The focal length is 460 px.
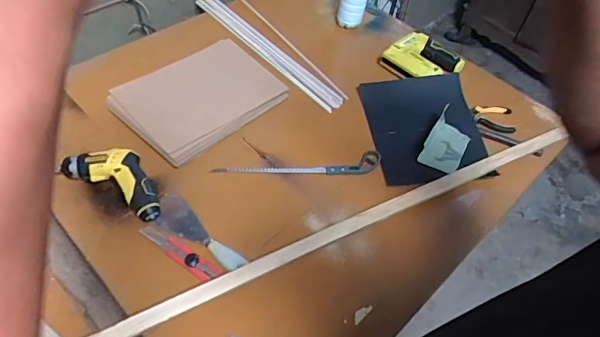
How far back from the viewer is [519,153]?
37.02 inches

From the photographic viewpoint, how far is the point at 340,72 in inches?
47.36

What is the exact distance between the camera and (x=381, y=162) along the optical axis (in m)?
0.905

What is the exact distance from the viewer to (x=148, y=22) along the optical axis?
111.5 cm

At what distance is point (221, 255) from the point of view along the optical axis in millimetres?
738

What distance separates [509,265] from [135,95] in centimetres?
149.2

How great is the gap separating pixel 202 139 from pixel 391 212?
380 millimetres

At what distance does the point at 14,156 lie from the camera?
14.8 cm

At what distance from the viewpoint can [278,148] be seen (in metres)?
1.049

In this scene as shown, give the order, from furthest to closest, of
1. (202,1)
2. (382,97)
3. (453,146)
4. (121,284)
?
(202,1) > (382,97) > (453,146) > (121,284)

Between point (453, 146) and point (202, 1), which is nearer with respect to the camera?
point (453, 146)

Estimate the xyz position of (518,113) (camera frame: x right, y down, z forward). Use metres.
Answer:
(0.494, -0.123, 1.035)

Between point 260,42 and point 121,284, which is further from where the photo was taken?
point 260,42

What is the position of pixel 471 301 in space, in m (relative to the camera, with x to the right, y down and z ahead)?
(0.617, 0.478, 1.649)

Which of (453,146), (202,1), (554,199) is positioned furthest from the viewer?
(554,199)

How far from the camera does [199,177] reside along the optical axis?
86.2cm

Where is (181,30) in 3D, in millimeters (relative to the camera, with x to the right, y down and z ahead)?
(-287, -335, 1106)

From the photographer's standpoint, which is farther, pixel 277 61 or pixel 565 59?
pixel 277 61

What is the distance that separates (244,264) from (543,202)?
1.623 metres

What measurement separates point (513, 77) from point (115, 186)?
6.999 ft

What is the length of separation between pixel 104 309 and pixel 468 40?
2396 millimetres

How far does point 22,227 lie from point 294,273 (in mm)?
596

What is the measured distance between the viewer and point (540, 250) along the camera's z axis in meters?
1.744
